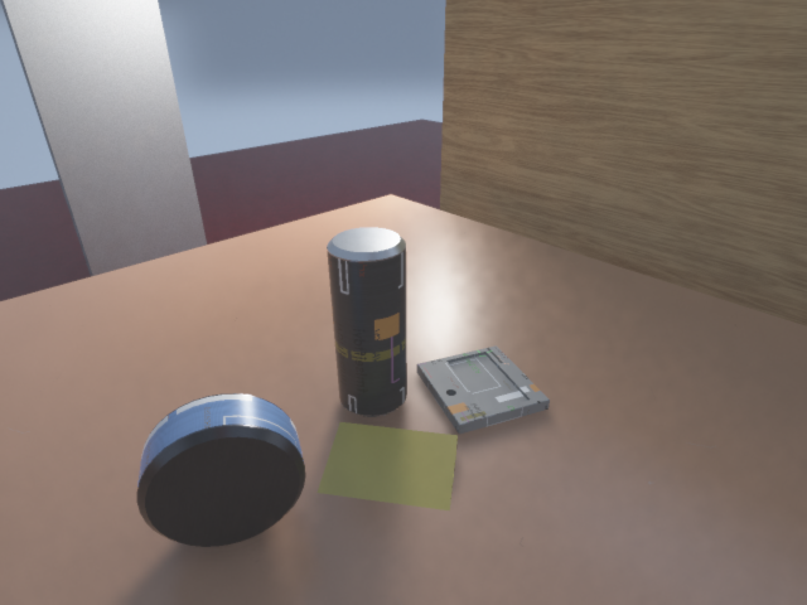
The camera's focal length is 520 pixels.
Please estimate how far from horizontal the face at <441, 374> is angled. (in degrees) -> 0 deg
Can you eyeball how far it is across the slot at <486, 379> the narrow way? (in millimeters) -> 38 millimetres
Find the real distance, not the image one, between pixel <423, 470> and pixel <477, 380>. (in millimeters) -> 105 millimetres
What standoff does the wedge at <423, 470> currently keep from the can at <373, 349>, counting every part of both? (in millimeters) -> 15 millimetres
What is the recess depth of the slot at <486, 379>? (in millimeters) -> 3 millimetres
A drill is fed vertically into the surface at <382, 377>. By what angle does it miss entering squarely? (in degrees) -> 90 deg
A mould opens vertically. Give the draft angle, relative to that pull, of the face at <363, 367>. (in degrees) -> 0 deg
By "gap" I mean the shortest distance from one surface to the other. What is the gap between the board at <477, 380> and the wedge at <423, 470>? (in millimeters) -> 12 millimetres
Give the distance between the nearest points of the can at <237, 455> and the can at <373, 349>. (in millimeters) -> 70 millimetres
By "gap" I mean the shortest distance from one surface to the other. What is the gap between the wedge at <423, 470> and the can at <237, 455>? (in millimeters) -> 22 millimetres
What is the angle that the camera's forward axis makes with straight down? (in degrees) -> 61 deg
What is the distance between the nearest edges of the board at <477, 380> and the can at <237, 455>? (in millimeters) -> 117 millimetres
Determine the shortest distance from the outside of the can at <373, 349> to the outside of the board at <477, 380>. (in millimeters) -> 18 millimetres
